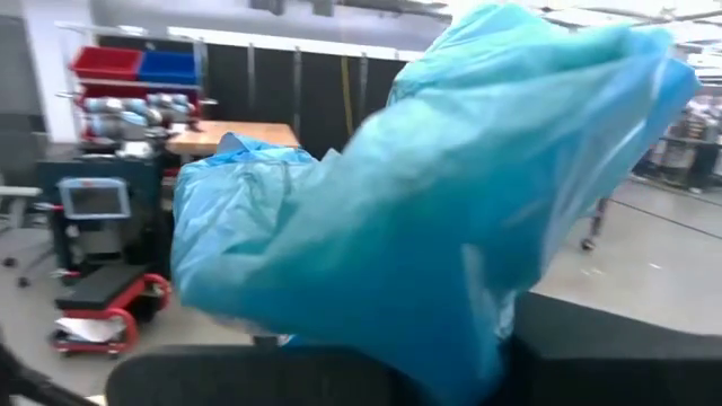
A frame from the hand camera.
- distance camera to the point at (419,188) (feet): 0.2
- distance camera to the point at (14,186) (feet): 7.6
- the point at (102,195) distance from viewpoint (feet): 7.0
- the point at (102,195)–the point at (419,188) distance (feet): 8.5
